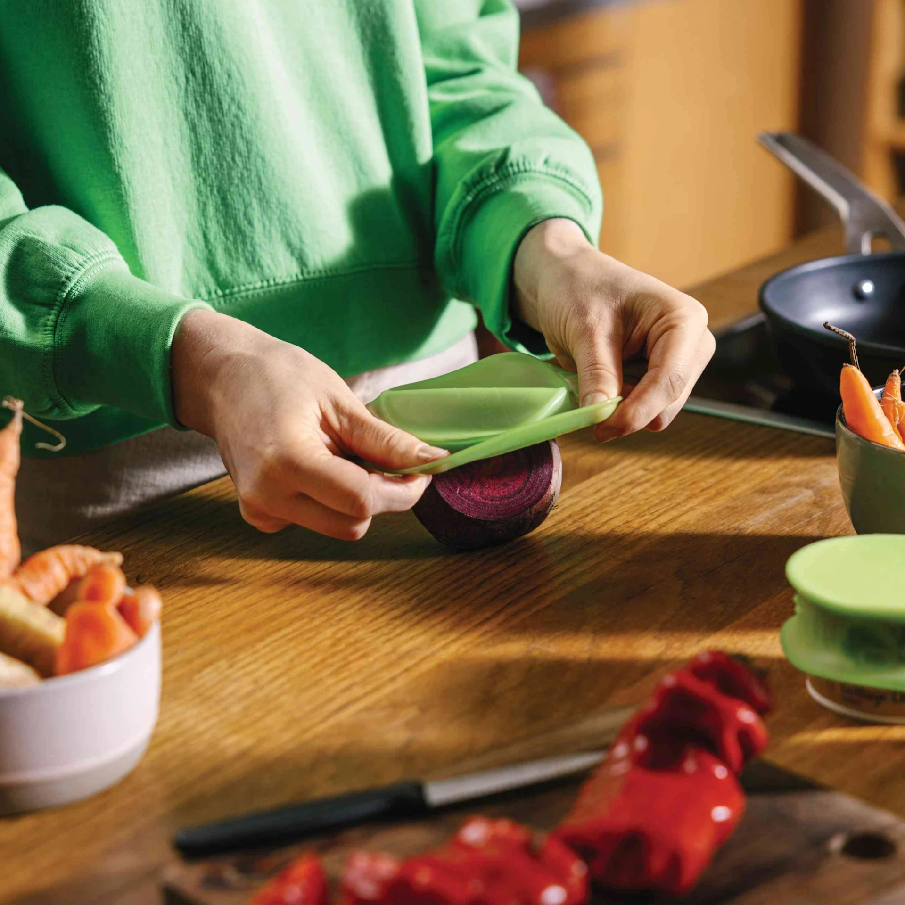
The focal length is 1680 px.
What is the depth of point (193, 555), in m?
1.041
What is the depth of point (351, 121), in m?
1.247
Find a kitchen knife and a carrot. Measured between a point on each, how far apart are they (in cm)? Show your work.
Kitchen knife: pixel (372, 805), depth ≈ 77.8 cm
Carrot: pixel (58, 569), depth ≈ 84.6 cm
Offset in the image plane ≈ 19.2 cm
Depth offset = 84.6 - 77.8 = 6.8 cm
Total distance = sqrt(offset in the image plane^2 + depth offset^2) = sqrt(19.2^2 + 6.8^2) = 20.4 cm
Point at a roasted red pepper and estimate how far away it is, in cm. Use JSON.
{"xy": [670, 780], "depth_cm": 75.2}
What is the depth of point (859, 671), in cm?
83.0
